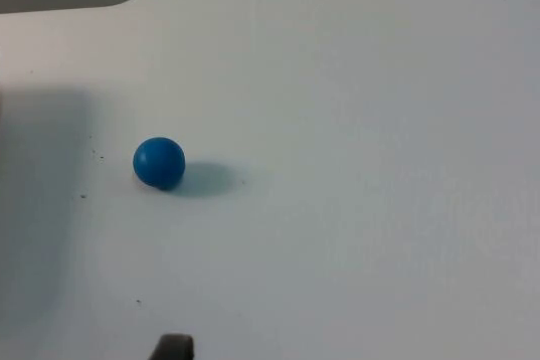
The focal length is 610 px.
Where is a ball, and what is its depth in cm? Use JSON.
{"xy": [159, 163], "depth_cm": 49.3}
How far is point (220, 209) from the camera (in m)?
0.507
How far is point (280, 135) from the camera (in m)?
0.562
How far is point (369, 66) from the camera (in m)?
0.623
